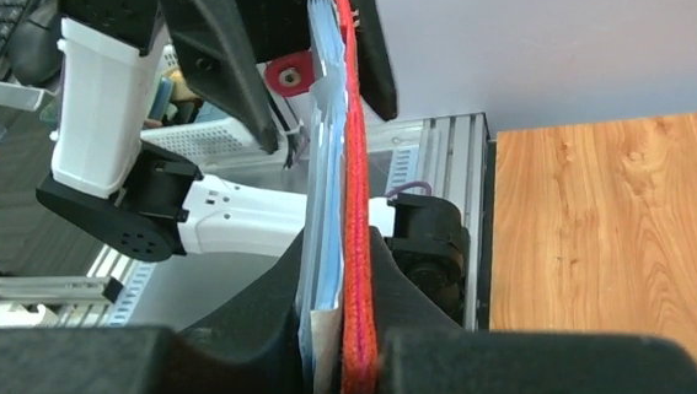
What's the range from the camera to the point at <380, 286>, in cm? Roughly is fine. The point at <380, 286> sits about 10 centimetres away.
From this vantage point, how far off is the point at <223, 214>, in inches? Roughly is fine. Roughly 19 inches.
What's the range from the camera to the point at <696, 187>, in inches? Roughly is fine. Looks like 22 inches.
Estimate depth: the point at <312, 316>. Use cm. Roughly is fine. I'd say 8 centimetres.
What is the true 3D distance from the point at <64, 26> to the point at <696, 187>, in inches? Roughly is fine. It comes to 24 inches.
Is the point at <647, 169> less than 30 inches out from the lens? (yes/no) yes
